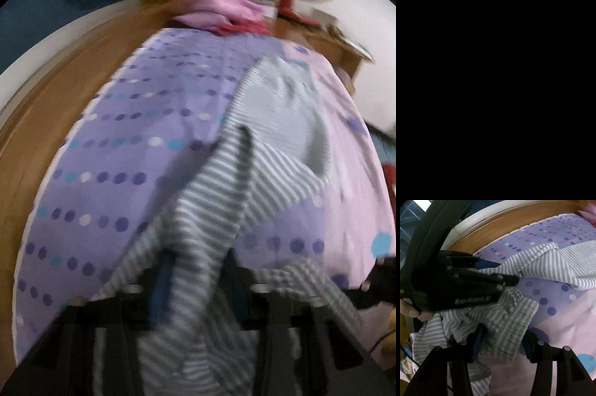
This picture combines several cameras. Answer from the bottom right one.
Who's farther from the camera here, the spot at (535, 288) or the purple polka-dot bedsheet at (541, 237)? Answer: purple polka-dot bedsheet at (541, 237)
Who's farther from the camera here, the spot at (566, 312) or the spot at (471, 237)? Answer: spot at (471, 237)
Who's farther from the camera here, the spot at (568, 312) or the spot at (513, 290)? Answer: spot at (513, 290)
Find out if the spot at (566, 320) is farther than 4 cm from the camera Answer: Yes.
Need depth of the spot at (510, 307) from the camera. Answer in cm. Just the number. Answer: 11.7
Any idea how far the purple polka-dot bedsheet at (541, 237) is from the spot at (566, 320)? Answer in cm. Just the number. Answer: 18.9
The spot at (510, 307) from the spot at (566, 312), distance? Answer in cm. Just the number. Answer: 7.3
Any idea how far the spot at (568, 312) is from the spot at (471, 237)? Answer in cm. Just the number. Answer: 29.3
